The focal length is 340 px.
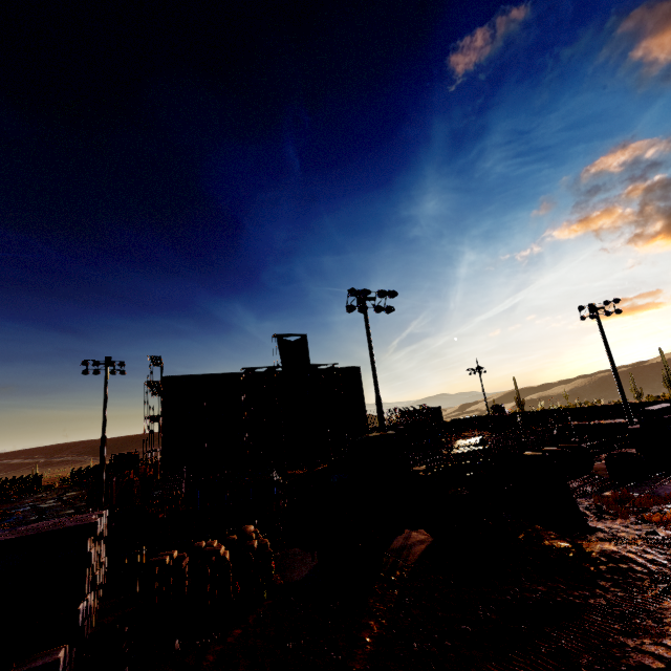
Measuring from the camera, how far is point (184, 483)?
33719 mm

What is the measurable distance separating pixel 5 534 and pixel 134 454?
24.6 m

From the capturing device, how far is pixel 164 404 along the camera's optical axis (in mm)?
35562

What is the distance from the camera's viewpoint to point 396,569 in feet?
36.0

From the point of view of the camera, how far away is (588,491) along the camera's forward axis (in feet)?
53.6

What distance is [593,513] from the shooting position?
1382 centimetres

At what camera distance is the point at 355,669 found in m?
6.85

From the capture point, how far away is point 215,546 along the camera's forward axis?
1058 centimetres

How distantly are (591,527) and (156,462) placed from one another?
61.5 meters

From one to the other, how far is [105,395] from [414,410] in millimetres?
43228

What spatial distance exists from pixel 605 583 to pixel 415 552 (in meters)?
5.51

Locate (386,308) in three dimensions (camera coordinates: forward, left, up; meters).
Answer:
(17.70, -2.68, 1.41)

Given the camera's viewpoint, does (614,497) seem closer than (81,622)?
No

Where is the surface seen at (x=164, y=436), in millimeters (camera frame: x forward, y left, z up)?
(34750, 17755, -10479)

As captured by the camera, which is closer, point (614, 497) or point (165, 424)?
point (614, 497)

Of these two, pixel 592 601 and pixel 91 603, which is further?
pixel 91 603

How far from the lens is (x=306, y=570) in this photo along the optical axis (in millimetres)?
11672

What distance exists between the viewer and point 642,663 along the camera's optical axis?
5988 millimetres

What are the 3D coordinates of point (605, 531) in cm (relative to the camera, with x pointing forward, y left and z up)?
(1180, -949, -688)

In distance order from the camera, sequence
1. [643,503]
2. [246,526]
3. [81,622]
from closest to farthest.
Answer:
[81,622], [246,526], [643,503]

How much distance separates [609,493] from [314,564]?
14.5 meters

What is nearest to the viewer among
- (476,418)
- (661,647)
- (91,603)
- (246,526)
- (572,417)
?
(661,647)

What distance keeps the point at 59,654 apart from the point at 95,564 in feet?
9.50
